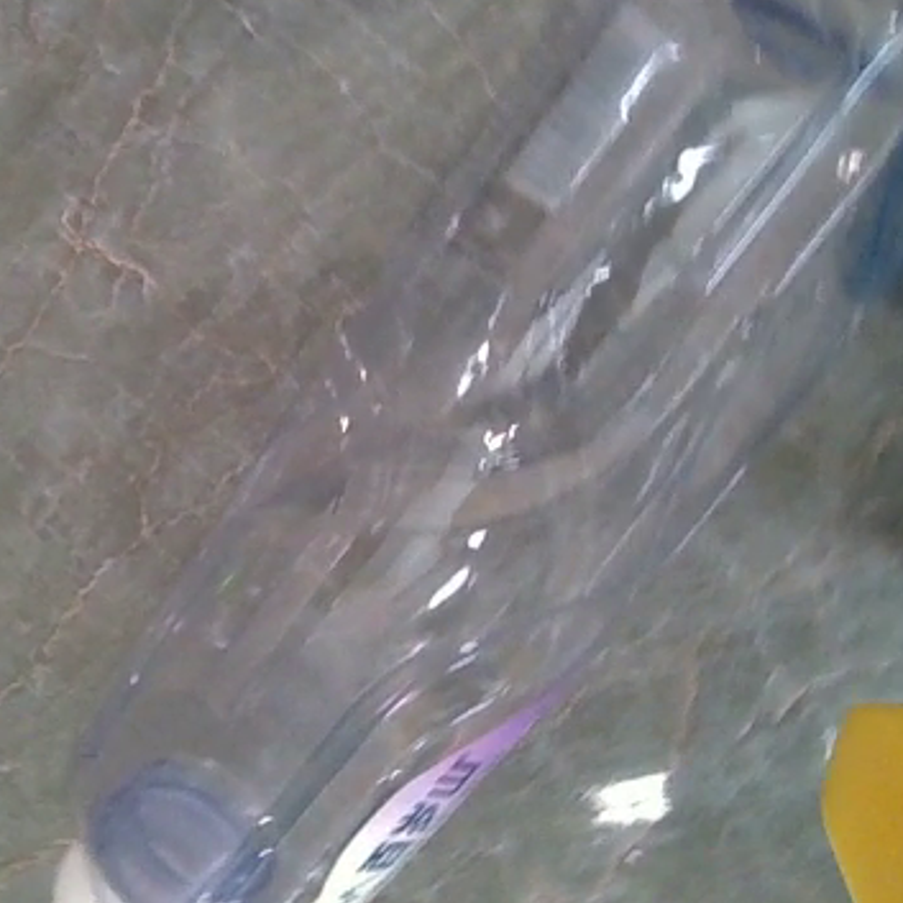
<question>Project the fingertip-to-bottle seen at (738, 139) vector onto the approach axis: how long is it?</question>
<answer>about 3.4 in</answer>
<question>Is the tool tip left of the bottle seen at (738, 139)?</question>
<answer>yes</answer>
